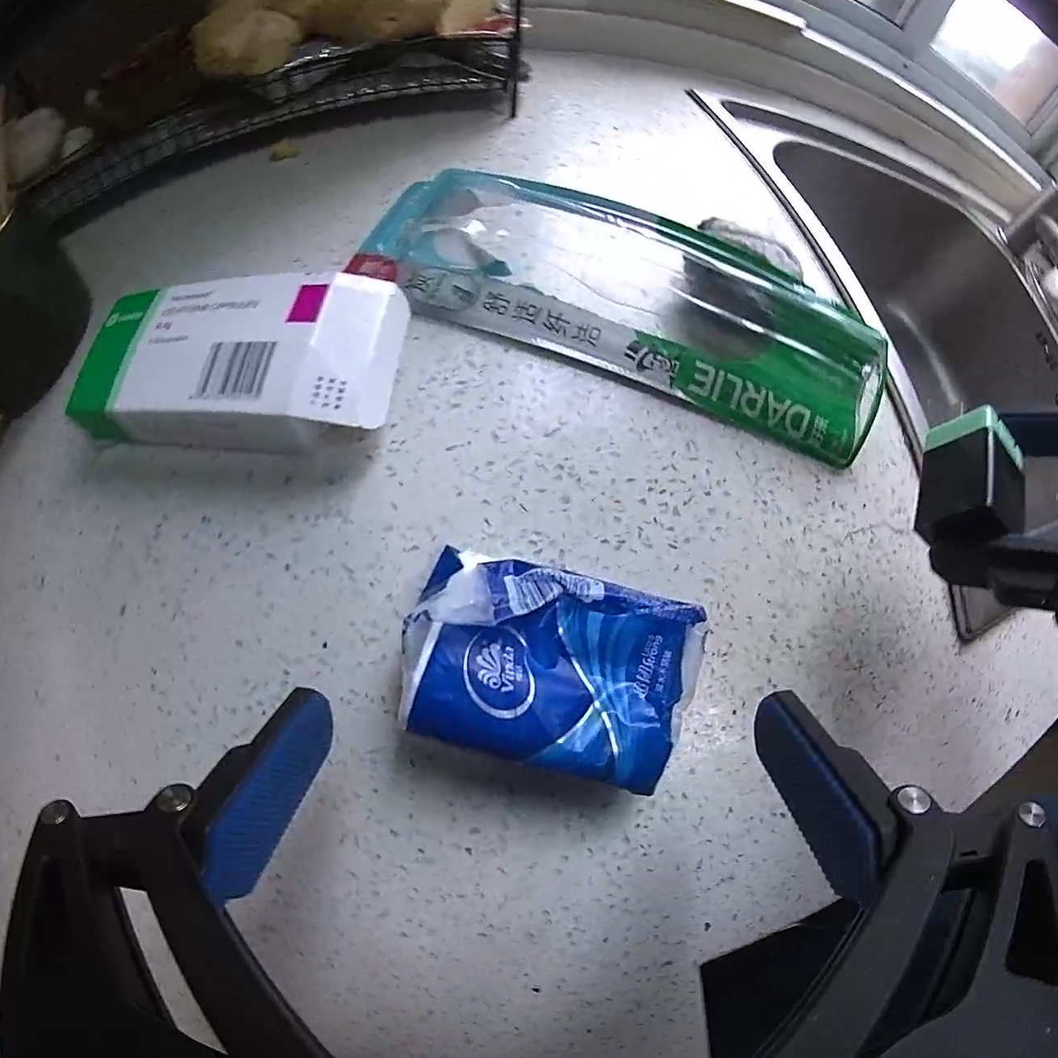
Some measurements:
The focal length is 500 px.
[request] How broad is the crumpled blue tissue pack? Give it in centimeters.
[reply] 5.7 cm.
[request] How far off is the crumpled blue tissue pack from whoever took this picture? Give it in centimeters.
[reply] 13.3 cm.
